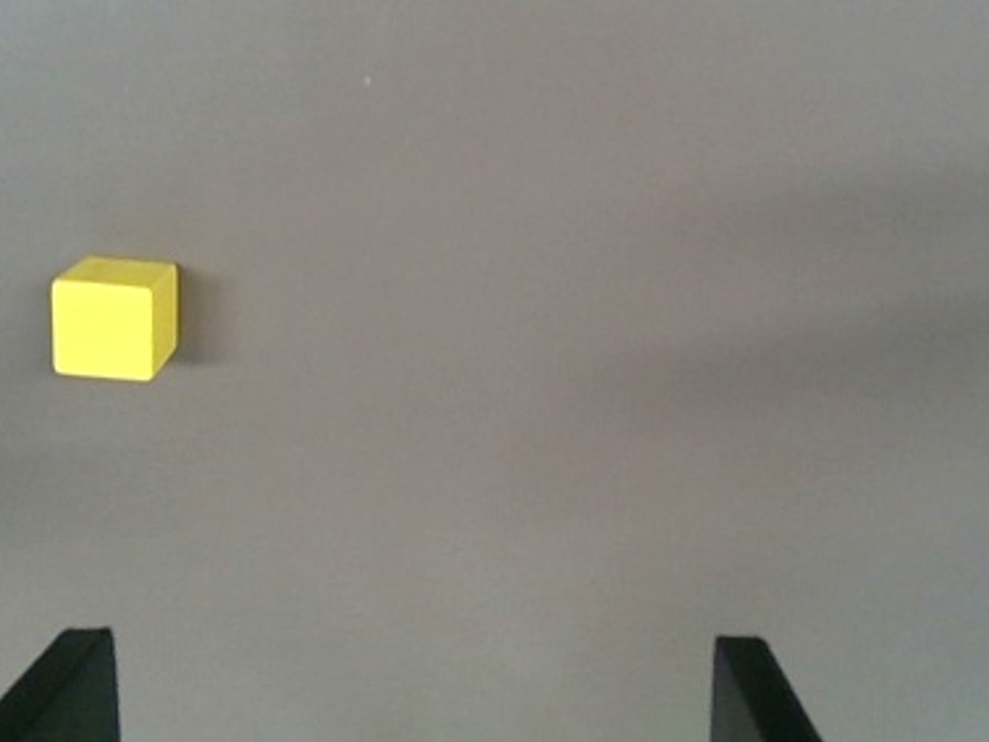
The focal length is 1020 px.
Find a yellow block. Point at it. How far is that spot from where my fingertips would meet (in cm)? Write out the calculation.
Where the fingertips would meet: at (425, 661), depth ≈ 16.4 cm
Yellow block: at (114, 302), depth ≈ 49.5 cm
Forward = object depth − fingertip depth = 49.5 − 16.4 = 33.1 cm
Right of the fingertips ≈ -17.4 cm
Down from the fingertips ≈ -5.5 cm
Straight-line distance = √(forward² + right² + down²) = √(33.1² + (-17.4)² + (-5.5)²) = 37.8 cm
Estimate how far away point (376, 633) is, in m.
0.61
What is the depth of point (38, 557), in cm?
59.3
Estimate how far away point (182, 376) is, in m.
0.56
